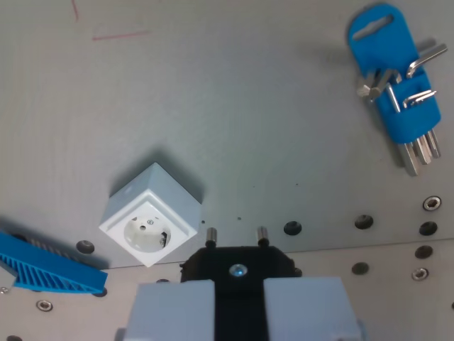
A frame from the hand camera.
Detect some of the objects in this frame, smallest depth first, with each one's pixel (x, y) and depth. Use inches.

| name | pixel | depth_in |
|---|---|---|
| blue hex key set | [394, 78] | 13.5 |
| white power socket | [151, 217] | 15.0 |

